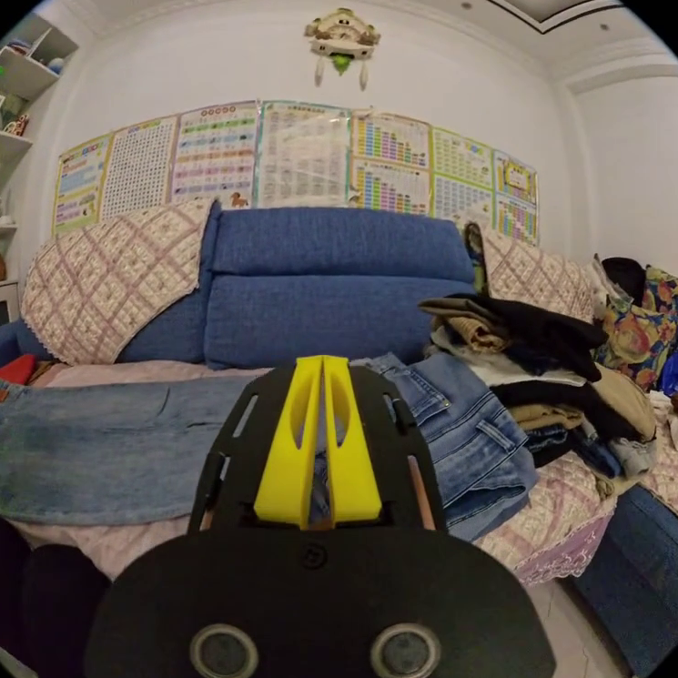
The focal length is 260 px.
What's the front-to-back distance from pixel 107,339 to pixel 464,258, relative to the camera in millimeters? 371 mm
Depth estimate for pixel 398,187, please. Give it in millimeters. 1396 mm
Please tell me the depth of pixel 446,274 as seen from the camera. Give it in millimeters. 1103 mm
I want to know how far pixel 446,274 is from pixel 434,312. Give it in millimeters. 635 mm
Which is nearest the camera out of pixel 181,305 and pixel 434,312? Pixel 434,312
What's the depth to pixel 507,288 in millimeters? 1139 mm
